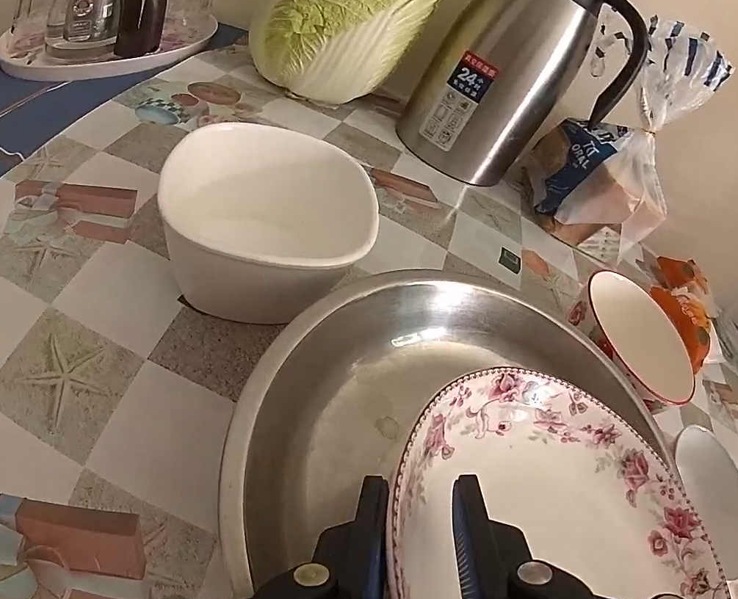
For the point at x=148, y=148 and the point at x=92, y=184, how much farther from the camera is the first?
0.040 meters
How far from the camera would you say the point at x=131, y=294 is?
0.216 meters
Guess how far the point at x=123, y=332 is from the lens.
0.201 meters
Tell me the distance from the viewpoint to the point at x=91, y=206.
0.242 meters
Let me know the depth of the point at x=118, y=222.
0.243 meters
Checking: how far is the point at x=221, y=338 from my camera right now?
0.221 meters
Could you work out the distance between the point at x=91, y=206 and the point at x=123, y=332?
0.101 meters
